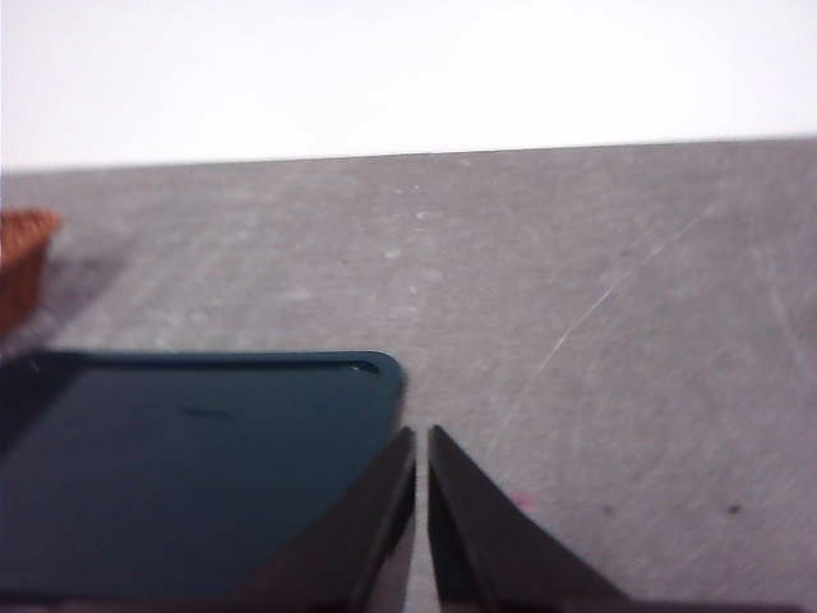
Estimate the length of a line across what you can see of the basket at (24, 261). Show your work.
Physical size ≈ 8.5 cm
Edge pixels: (30, 208), (30, 314)
Apparent size = 314 − 208 = 106 px
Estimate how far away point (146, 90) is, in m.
0.708
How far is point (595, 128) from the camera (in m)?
0.687
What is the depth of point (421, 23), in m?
0.645
